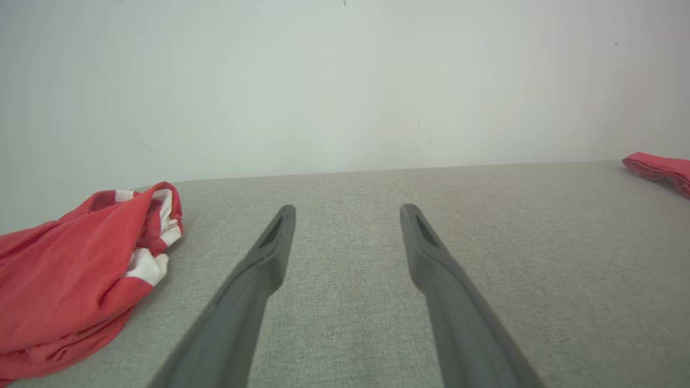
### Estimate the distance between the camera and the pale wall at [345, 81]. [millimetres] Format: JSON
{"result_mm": 483}

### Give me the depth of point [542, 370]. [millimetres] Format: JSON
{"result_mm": 153}

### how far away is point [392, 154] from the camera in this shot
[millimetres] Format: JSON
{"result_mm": 561}

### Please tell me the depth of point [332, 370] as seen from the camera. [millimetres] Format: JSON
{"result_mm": 155}

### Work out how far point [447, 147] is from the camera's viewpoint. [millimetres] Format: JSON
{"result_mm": 567}

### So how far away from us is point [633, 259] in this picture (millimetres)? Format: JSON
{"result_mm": 223}

